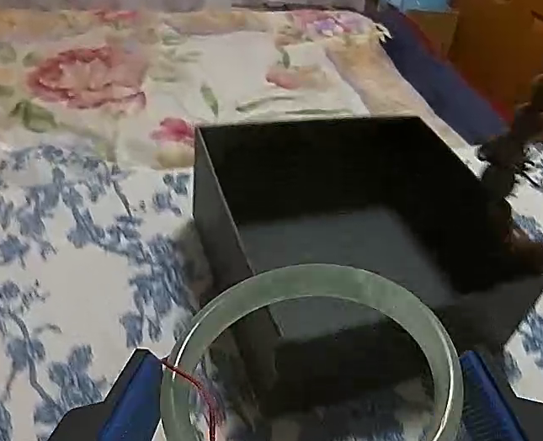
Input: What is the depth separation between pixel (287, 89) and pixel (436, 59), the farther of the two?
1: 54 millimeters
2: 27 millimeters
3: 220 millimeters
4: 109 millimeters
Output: 3
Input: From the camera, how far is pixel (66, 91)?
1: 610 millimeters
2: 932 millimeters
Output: 2
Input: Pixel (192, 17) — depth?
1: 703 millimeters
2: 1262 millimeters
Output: 2
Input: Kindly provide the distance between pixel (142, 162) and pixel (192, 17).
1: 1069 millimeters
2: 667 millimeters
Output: 2
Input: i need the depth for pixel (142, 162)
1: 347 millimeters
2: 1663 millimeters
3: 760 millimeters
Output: 3
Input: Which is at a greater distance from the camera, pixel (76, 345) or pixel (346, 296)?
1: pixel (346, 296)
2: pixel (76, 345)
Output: 2
